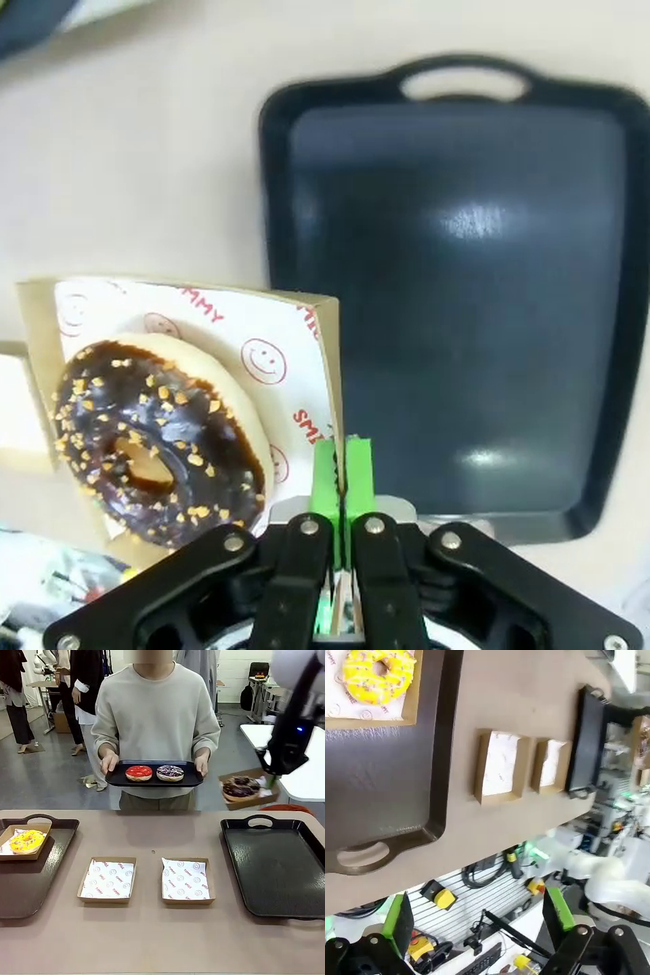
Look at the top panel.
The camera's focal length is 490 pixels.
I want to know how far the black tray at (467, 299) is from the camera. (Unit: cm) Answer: 35.5
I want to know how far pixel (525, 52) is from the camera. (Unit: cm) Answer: 29.0
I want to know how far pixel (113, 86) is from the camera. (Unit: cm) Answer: 34.4
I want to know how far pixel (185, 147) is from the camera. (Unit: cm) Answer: 35.3
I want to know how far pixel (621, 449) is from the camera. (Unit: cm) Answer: 34.5
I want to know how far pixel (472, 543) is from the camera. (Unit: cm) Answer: 9.1
